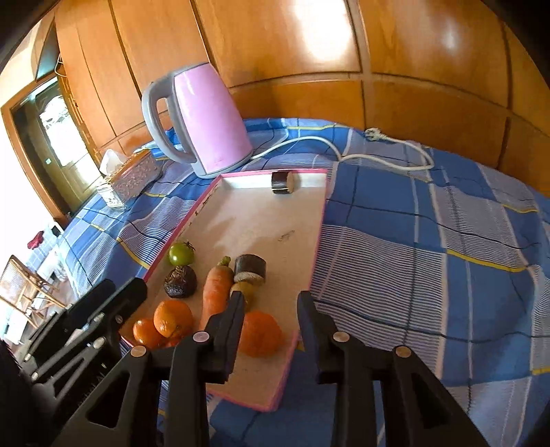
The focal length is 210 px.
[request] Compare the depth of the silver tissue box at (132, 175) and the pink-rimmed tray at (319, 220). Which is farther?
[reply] The silver tissue box
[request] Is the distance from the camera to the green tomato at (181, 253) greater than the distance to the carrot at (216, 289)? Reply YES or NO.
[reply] YES
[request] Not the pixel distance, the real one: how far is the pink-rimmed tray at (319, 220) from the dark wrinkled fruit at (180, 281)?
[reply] 163 millimetres
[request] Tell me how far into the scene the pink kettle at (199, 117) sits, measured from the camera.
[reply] 322 millimetres
